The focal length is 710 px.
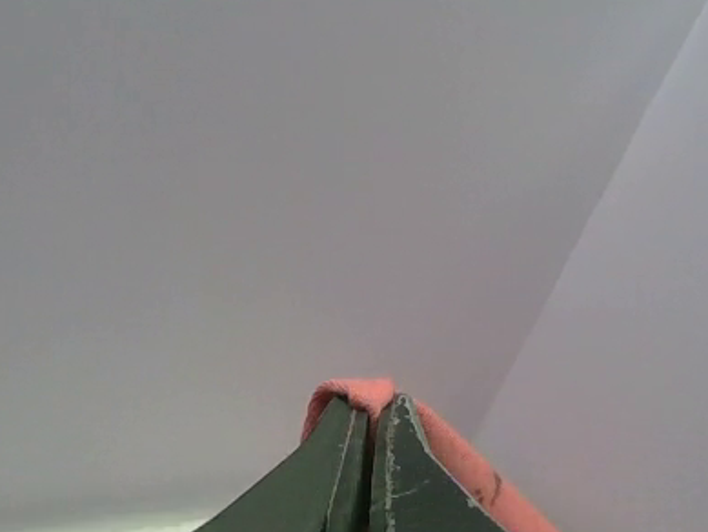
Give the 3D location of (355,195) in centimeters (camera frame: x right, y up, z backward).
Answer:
(0.4, 7.8, -80.4)

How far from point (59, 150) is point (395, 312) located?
0.462m

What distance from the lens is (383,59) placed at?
28.71 inches

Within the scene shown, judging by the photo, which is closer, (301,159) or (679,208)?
(301,159)

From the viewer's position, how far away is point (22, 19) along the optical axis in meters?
0.568

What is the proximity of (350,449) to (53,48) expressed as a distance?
1.878 ft

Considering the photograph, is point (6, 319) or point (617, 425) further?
point (617, 425)

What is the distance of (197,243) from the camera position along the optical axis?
0.741 m

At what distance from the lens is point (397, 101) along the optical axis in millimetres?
765

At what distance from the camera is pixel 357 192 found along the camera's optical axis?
804mm

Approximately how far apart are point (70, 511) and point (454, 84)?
66.3 cm

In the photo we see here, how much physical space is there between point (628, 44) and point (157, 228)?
0.617 metres

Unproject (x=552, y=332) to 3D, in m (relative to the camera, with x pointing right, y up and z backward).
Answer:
(0.310, -0.103, -1.081)

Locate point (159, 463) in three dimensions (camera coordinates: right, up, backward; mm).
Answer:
(-235, -240, -876)

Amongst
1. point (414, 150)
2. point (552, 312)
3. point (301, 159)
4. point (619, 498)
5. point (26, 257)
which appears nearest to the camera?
point (26, 257)

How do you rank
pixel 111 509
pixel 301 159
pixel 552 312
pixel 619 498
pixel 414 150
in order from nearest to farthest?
pixel 301 159
pixel 414 150
pixel 111 509
pixel 619 498
pixel 552 312

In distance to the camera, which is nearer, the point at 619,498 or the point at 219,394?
the point at 219,394

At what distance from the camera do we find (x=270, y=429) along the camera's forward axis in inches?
36.95

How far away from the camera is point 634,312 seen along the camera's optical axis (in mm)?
968

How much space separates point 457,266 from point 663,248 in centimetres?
28.5

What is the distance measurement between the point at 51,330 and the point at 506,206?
22.07 inches

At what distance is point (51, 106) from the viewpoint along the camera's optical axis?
0.609m

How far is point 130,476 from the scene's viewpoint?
864mm
